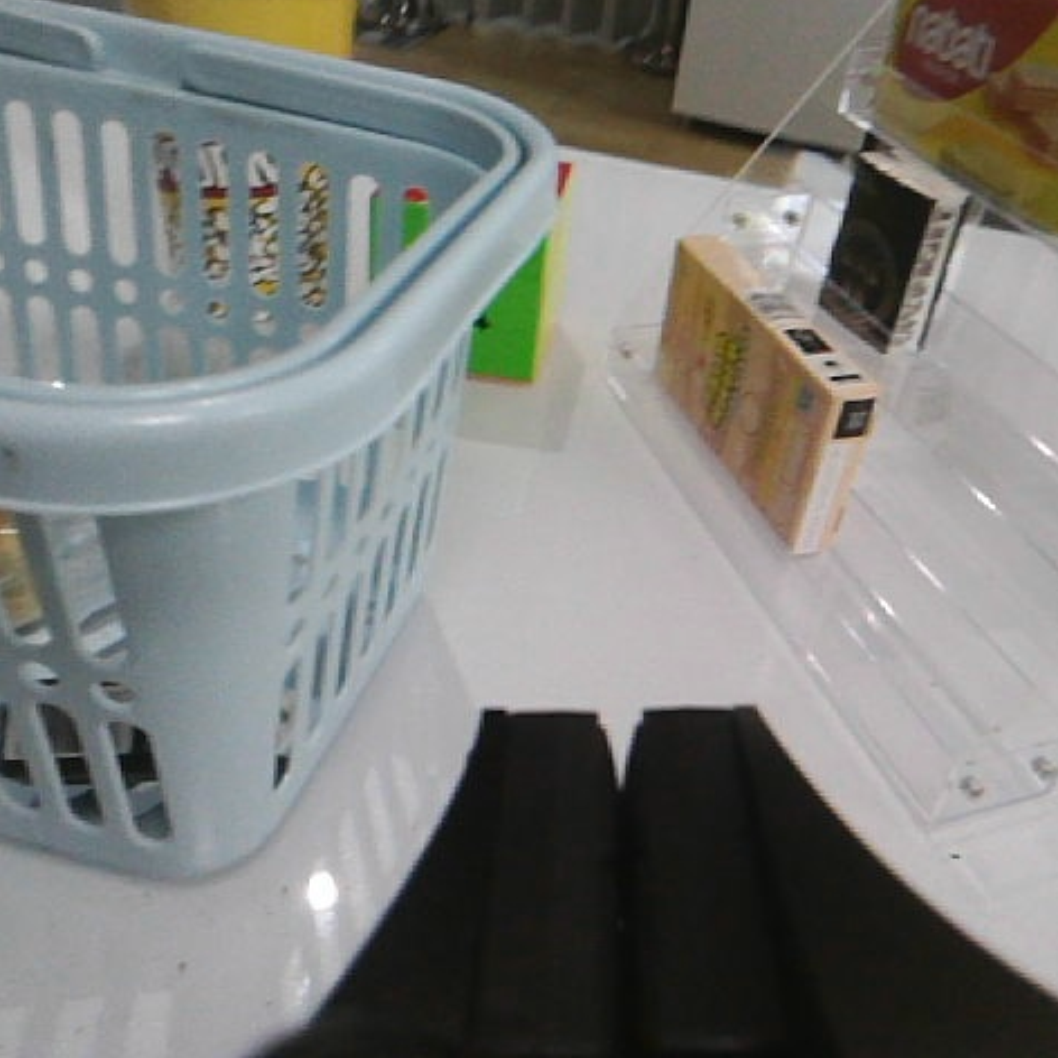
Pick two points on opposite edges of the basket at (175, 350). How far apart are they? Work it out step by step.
Physical span ~ 26.7 cm
Edge pixels: (69, 855), (233, 38)
Span in the image = sqrt((233 - 69)**2 + (855 - 38)**2) = 833 px
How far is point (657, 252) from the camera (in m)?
0.752
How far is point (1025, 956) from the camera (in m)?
0.344
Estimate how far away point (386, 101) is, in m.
0.369
